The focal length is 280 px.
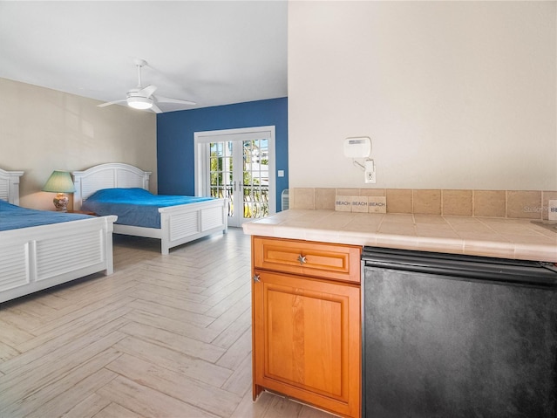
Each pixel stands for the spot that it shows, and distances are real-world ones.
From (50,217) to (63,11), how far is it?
191 cm

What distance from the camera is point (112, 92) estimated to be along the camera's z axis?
4.72 metres

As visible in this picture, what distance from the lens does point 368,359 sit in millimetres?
1074

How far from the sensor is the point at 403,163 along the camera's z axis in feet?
5.33

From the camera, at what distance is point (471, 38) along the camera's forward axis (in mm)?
1460

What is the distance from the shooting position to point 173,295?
8.67 feet

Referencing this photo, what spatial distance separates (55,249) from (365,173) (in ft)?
9.30

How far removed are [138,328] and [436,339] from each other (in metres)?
1.96

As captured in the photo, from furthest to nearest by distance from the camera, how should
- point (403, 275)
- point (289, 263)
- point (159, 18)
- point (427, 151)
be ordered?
point (159, 18) > point (427, 151) > point (289, 263) > point (403, 275)

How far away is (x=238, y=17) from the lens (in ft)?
8.57

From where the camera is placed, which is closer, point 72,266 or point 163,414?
point 163,414

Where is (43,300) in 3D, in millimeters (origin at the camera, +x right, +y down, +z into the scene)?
(-2109, 820, 2517)

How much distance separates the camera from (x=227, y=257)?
3831mm

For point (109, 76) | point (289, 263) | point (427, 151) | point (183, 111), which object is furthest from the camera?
point (183, 111)

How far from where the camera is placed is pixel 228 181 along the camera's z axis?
616cm

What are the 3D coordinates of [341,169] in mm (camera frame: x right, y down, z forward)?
(395, -247, 1766)

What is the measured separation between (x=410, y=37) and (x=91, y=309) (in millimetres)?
3020

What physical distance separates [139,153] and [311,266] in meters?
5.93

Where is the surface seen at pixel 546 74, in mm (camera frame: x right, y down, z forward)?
(1294, -647, 1356)

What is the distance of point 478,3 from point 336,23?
728 mm

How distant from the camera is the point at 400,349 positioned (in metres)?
1.02

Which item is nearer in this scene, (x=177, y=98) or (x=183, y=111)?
(x=177, y=98)

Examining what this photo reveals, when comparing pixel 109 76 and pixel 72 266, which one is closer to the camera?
pixel 72 266
